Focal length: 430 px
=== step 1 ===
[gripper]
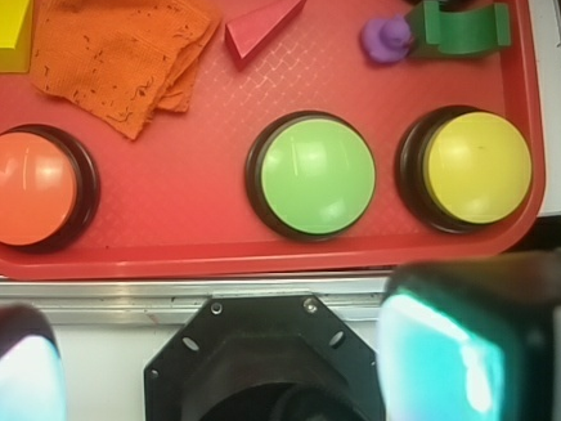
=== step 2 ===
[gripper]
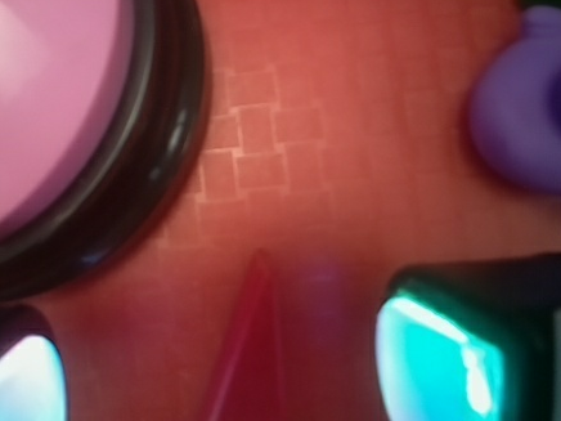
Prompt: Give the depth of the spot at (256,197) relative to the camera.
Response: 84 mm.

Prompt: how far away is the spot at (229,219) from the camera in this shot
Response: 83 mm.

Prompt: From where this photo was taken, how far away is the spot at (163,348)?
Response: 82 mm.

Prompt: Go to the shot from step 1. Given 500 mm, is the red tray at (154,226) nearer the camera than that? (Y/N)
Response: Y.

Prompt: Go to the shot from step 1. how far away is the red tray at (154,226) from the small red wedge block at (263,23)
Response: 150 mm.

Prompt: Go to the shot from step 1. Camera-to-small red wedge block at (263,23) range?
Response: 261 mm.

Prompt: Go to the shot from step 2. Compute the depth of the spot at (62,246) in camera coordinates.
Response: 63 mm.

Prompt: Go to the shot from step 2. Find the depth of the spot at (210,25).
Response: 84 mm.

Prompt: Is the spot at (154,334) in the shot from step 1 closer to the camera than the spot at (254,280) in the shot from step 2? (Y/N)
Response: N.

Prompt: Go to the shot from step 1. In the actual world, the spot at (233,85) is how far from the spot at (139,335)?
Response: 182 mm.

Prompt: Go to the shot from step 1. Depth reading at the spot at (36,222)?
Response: 241 mm.

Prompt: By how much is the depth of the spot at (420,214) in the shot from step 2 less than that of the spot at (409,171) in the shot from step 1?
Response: 207 mm.

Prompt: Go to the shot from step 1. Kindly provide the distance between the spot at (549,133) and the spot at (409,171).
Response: 127 mm.

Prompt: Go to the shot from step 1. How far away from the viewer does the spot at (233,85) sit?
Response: 288 mm.

